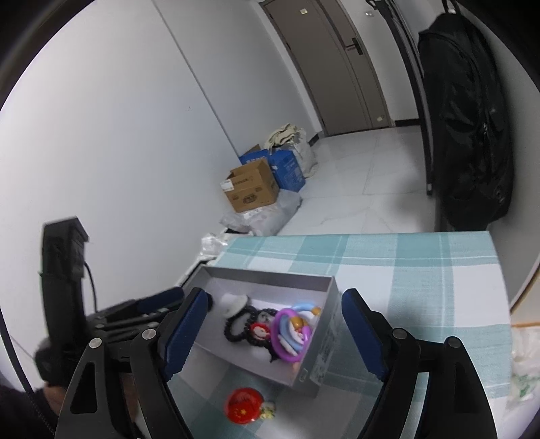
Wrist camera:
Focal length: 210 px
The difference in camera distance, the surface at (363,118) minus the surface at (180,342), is 180.4 cm.
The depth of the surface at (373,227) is 85.3 cm.
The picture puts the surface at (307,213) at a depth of 115.3 cm.
